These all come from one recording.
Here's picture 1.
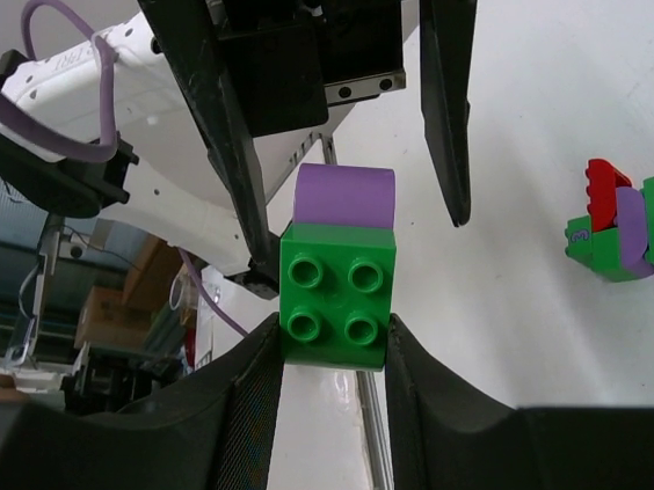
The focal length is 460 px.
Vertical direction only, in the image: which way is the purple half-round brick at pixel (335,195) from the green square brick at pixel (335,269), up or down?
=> up
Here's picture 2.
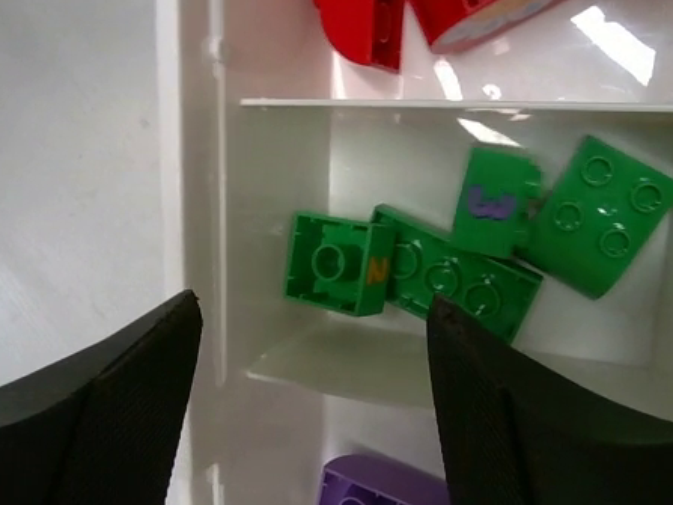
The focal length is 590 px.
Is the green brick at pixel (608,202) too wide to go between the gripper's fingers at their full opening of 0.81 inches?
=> Yes.
